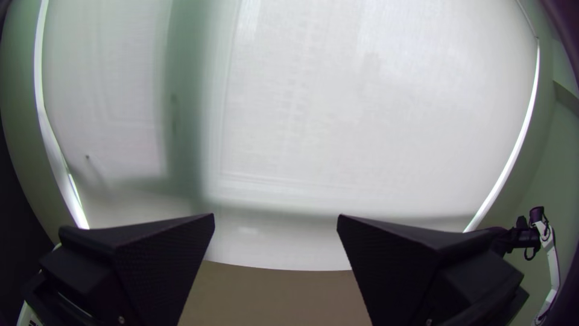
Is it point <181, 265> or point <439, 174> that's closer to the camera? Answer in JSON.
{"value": "point <181, 265>"}

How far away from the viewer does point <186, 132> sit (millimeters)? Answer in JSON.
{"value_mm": 399}

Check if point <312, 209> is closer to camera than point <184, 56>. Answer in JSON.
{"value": false}

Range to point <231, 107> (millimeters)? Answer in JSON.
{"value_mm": 379}

